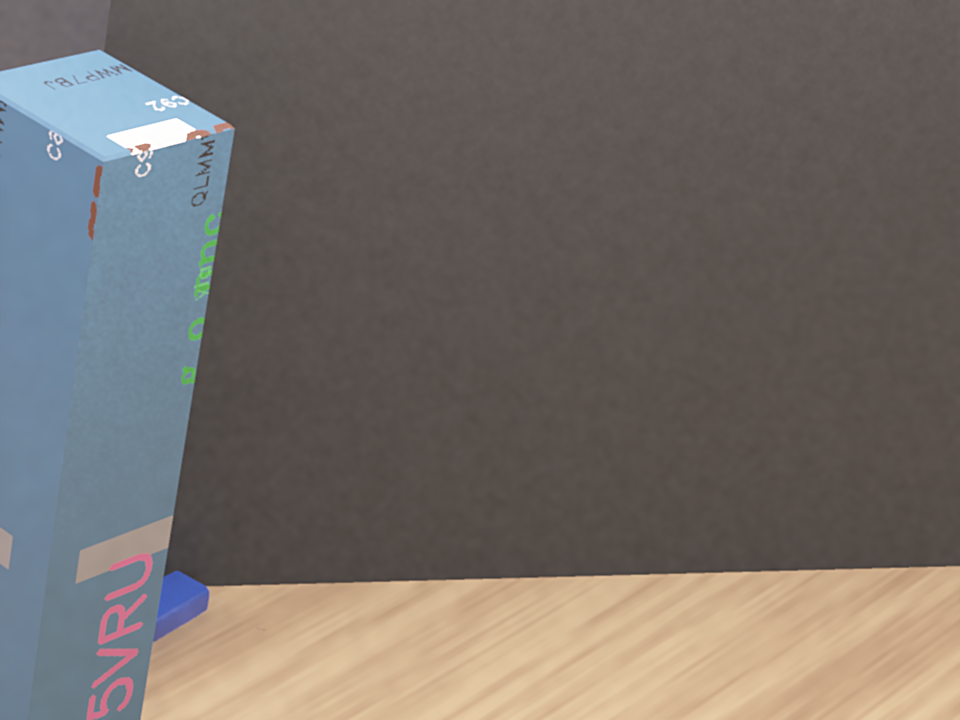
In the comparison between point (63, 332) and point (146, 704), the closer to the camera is point (63, 332).
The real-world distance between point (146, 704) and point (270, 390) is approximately 9.0 cm.
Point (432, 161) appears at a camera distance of 75.6 cm.
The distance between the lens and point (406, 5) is 73.1 cm.
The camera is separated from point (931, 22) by 78.4 cm.
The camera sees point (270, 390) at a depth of 77.6 cm.
